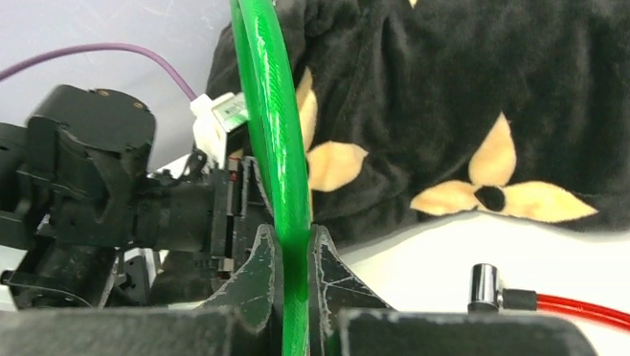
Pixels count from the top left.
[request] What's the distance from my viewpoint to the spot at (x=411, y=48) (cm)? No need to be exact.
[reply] 37 centimeters
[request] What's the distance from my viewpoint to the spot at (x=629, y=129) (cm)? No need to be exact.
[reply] 33 centimeters
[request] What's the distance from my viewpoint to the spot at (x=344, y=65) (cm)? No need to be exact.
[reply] 37 centimeters
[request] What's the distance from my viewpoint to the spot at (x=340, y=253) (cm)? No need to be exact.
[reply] 45 centimeters
